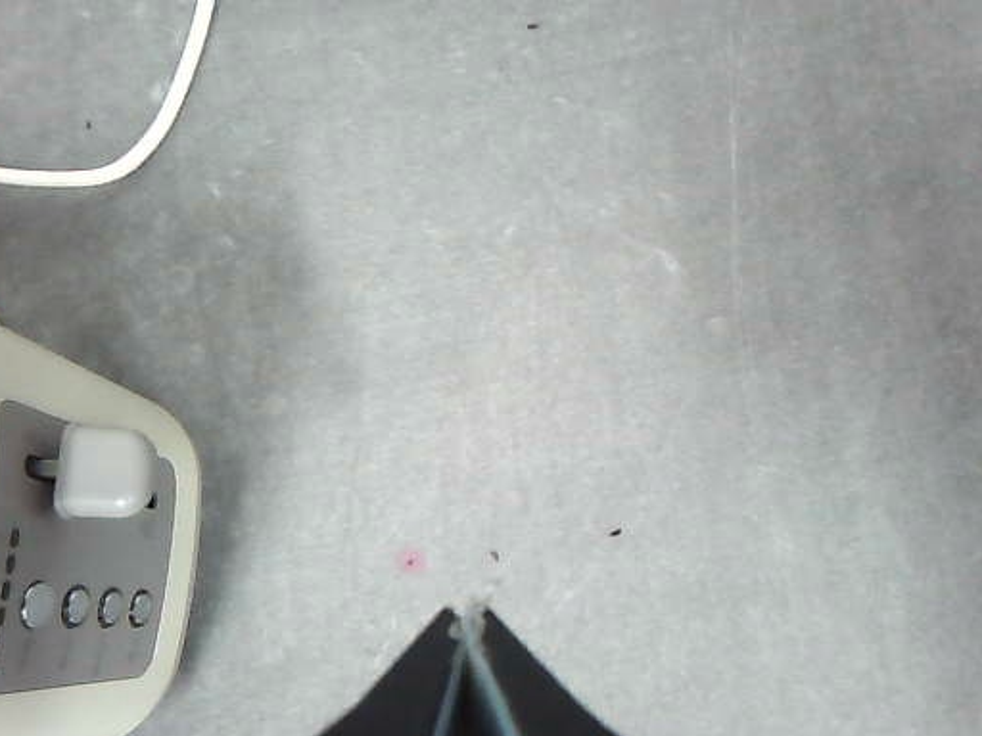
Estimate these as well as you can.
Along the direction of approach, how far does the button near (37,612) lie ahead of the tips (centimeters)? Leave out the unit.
11.5
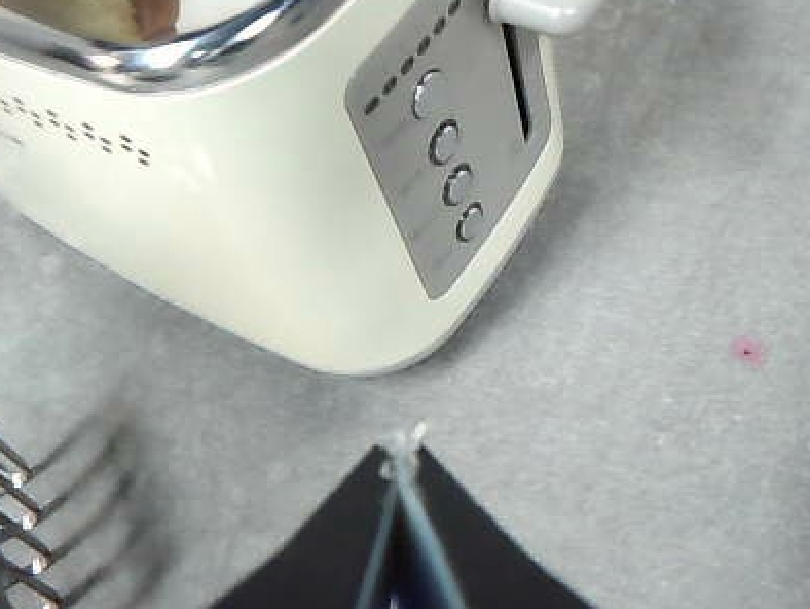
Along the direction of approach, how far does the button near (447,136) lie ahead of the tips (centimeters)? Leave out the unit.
15.6
